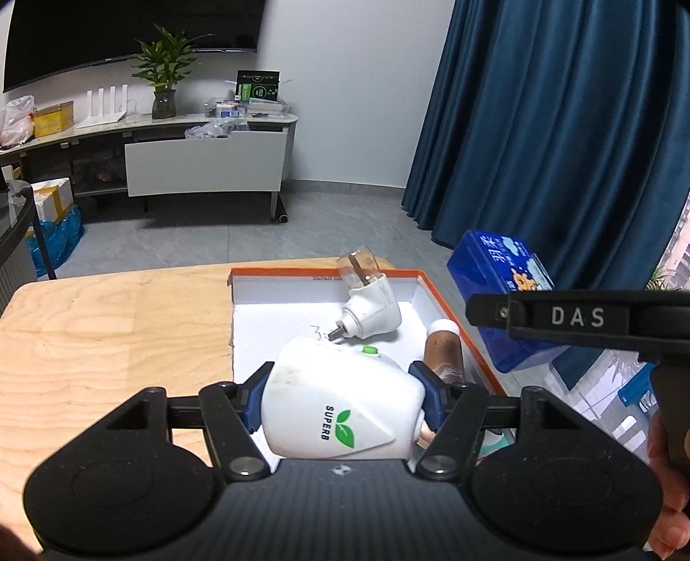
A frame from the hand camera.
1. which of the light wooden table at (105, 328) and the word SUPERB at (327, 423) does the camera see from farther away
Answer in a sentence.
Of the light wooden table at (105, 328) and the word SUPERB at (327, 423), the camera is farther from the light wooden table.
2. Estimate the camera's range to the potted green plant at (164, 78). Answer in a sentence.
The camera is separated from the potted green plant at (164, 78) by 98.0 cm.
3. What's the depth of the white cap at (443, 327) in this frame? Answer in a sentence.
In this image, the depth of the white cap at (443, 327) is roughly 29.7 cm.
4. Depth reading at the dark blue curtain at (564, 126)? Answer in a sentence.
The dark blue curtain at (564, 126) has a depth from the camera of 81.5 cm.
5. Could you estimate how far the surface at (473, 45) is from the camera? Answer in a sentence.
The range from the camera to the surface at (473, 45) is 110.8 cm.
